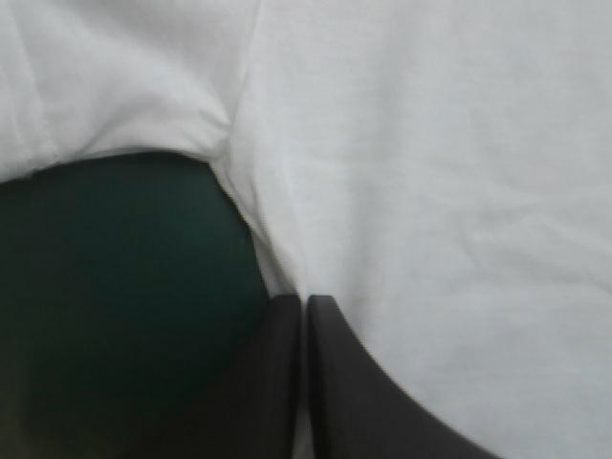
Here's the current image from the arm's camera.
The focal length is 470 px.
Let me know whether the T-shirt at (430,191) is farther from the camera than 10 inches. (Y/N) N.
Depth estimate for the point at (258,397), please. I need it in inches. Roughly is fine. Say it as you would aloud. Three inches.
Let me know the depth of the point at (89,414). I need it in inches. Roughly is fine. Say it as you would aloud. Four inches.
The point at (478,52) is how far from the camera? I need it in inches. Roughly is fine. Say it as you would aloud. Five inches.
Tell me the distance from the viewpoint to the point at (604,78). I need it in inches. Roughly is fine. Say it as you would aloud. Six inches.
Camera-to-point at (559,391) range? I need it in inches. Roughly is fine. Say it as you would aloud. Five inches.
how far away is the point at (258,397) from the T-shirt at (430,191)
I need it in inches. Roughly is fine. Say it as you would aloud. Three inches.
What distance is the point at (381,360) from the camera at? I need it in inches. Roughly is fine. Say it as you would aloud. Five inches.
